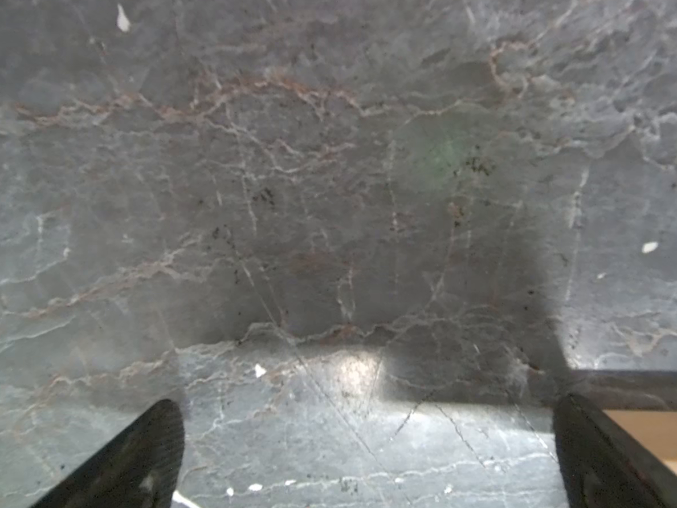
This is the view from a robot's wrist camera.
Prompt: please estimate depth for point <420, 58>
Round it. Tell me briefly.
Response: Roughly 3 inches from the viewpoint.

Prompt: please estimate depth for point <116, 367>
Round it. Tell me briefly.
Response: Roughly 4 inches from the viewpoint.

Prompt: please estimate depth for point <529, 57>
Round it. Tell me briefly.
Response: Roughly 3 inches from the viewpoint.

Prompt: please estimate depth for point <574, 120>
Round it. Tell me briefly.
Response: Roughly 3 inches from the viewpoint.

Prompt: please estimate depth for point <199, 378>
Round it. Tell me briefly.
Response: Roughly 4 inches from the viewpoint.

Prompt: please estimate depth for point <96, 28>
Round it. Tell me briefly.
Response: Roughly 3 inches from the viewpoint.

Prompt: Camera-to-point <433, 48> range? Round it. Tell me briefly.
Response: Approximately 3 inches.

Prompt: how far between point <96, 28> and point <199, 378>
Round it. Tell me briefly.
Response: Just about 3 inches.

